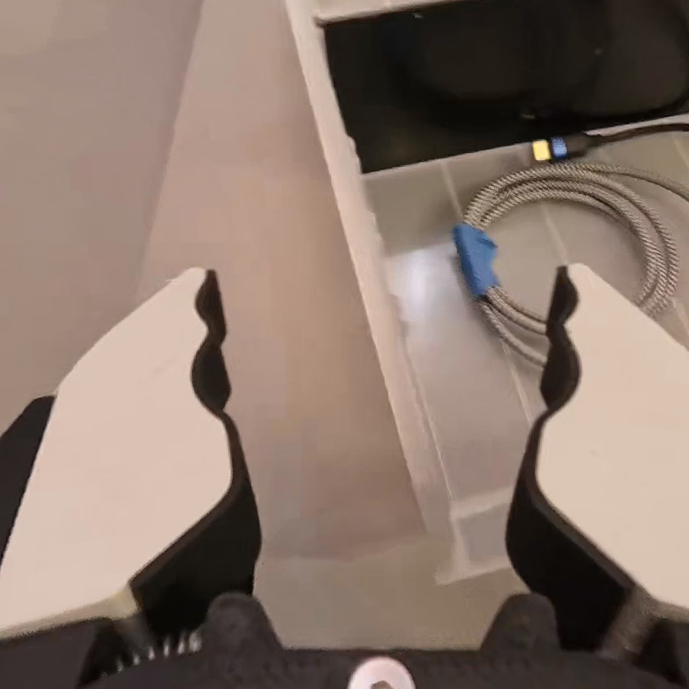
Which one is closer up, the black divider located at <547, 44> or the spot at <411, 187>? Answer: the black divider located at <547, 44>
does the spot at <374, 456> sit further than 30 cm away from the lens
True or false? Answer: false
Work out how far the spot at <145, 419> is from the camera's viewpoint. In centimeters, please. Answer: 8.6 cm
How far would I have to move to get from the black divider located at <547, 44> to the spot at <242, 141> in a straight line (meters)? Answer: 0.128 m
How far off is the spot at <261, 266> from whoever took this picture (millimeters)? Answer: 215 mm
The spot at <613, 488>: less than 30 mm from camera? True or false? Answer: false
